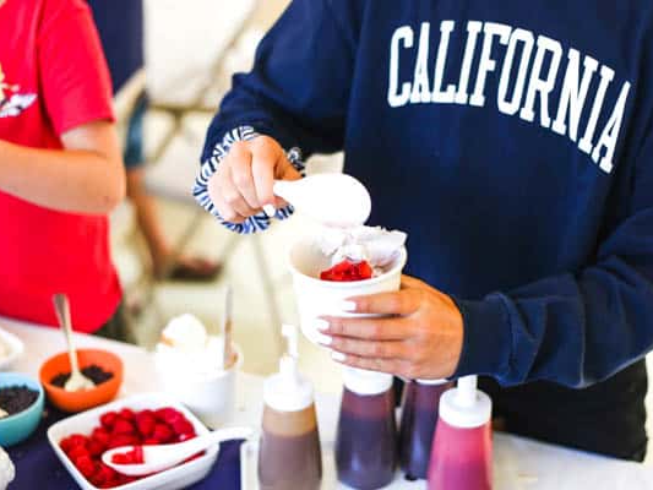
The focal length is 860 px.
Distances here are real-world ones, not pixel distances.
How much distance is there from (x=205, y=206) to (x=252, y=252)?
206 cm

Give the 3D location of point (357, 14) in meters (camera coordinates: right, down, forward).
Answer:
(0.04, -0.30, 1.11)

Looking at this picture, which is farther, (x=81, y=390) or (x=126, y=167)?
(x=126, y=167)

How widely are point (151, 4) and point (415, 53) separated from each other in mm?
1889

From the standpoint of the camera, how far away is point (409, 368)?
830 mm

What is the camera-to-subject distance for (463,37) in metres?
1.05

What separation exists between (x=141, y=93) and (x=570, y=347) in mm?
1739

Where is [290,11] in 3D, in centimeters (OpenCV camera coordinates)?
(-5, -31, 116)

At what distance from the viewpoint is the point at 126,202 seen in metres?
2.94

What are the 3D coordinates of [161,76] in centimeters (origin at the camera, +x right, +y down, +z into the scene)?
(-49, -50, 257)

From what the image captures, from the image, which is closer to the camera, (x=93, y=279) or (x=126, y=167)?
(x=93, y=279)

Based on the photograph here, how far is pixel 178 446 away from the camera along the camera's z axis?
39.0 inches

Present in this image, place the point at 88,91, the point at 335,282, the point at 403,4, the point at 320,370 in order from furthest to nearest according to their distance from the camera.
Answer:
the point at 320,370 > the point at 88,91 > the point at 403,4 > the point at 335,282

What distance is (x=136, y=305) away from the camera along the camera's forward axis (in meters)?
2.75

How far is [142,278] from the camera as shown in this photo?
2.83m

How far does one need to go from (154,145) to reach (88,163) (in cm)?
229

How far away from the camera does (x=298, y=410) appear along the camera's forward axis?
92 cm

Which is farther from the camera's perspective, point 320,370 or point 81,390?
point 320,370

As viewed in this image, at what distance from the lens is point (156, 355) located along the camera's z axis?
1.17m

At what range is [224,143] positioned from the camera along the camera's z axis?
1.05 m

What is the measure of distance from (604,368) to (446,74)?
0.40m

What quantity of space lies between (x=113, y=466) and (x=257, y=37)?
89.7 inches

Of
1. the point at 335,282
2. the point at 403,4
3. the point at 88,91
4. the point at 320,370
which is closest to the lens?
the point at 335,282
